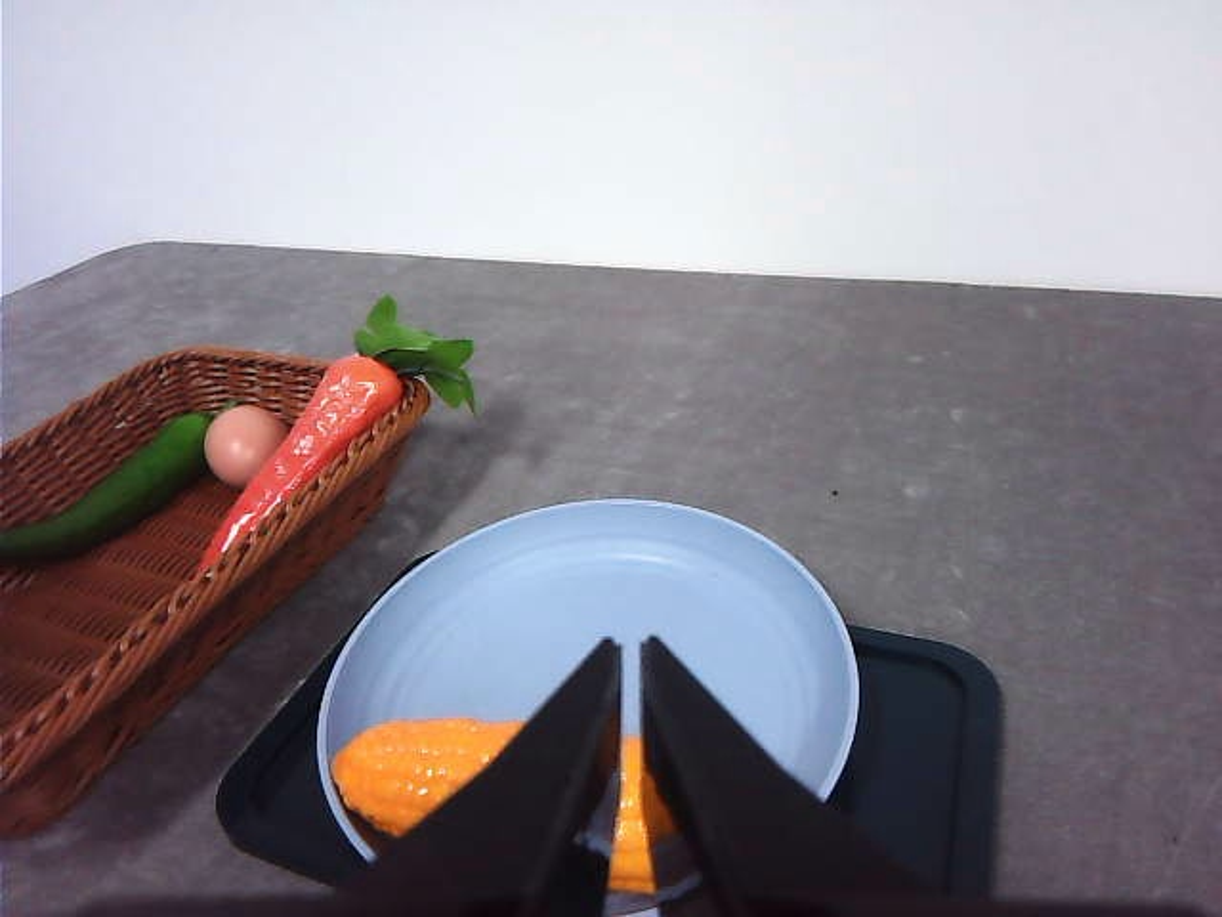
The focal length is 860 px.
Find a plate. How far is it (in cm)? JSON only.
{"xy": [482, 631], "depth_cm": 37.6}
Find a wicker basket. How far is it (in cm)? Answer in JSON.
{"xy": [138, 631], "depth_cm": 31.9}
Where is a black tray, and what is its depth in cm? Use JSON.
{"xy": [919, 782], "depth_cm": 30.2}
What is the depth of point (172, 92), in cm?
80.4
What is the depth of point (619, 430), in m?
0.519
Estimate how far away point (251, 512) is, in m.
0.407
